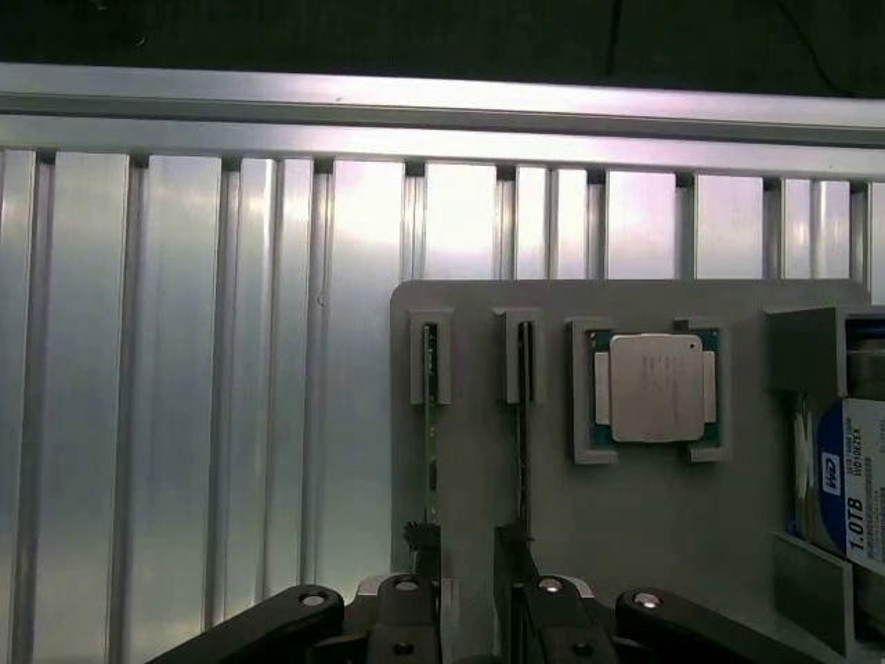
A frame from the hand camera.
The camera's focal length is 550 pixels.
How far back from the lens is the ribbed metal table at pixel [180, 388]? The camera is separated from the ribbed metal table at pixel [180, 388] by 9.1 in.
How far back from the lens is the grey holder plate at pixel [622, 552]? The camera is separated from the grey holder plate at pixel [622, 552] by 8.9 in.
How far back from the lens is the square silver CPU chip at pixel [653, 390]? The camera is separated from the square silver CPU chip at pixel [653, 390] by 8.5 in.
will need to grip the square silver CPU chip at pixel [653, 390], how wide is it The square silver CPU chip at pixel [653, 390] is approximately 1.5 in in width.
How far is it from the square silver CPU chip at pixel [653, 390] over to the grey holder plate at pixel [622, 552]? A string stretched from the square silver CPU chip at pixel [653, 390] to the grey holder plate at pixel [622, 552] would measure 2.8 in.
